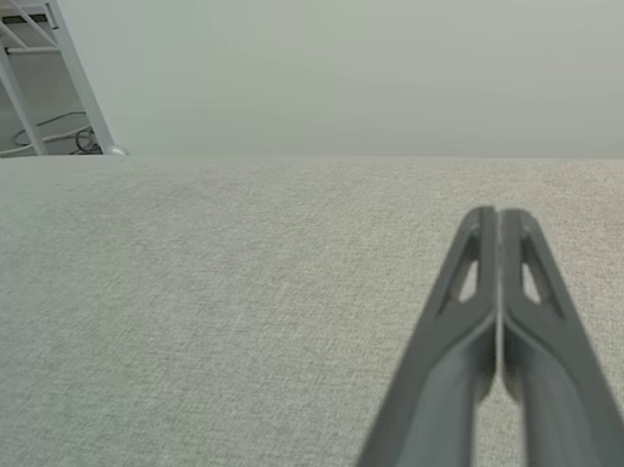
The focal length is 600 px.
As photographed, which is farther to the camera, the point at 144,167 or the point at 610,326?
the point at 144,167

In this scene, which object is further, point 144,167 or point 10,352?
point 144,167

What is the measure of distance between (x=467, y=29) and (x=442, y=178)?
0.887 feet

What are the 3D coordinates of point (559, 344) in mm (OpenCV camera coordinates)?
(31, 15, 73)

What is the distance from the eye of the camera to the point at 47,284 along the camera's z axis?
43.3cm

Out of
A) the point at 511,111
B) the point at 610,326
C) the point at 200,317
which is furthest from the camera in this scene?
the point at 511,111

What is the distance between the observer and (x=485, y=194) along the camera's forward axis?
0.417 meters

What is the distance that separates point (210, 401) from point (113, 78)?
71.1cm

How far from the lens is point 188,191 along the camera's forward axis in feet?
1.689

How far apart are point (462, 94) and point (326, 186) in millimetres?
292

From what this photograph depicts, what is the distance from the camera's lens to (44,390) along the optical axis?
1.145 feet

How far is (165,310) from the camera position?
1.242 feet

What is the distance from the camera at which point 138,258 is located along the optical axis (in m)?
0.436

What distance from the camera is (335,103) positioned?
2.535 ft

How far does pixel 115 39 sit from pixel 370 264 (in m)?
0.645

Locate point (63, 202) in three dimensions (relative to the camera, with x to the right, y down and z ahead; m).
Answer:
(-0.193, -0.027, 0.543)

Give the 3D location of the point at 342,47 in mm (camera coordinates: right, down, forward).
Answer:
(34, -225, 722)

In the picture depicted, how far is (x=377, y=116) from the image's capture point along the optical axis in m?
0.755

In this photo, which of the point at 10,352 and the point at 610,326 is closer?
the point at 610,326

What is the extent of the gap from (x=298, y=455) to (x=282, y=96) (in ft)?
1.958

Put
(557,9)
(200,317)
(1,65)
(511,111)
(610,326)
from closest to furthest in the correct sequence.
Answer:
1. (610,326)
2. (200,317)
3. (557,9)
4. (511,111)
5. (1,65)

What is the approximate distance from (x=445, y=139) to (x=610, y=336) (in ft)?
1.596

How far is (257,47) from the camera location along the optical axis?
77.6cm
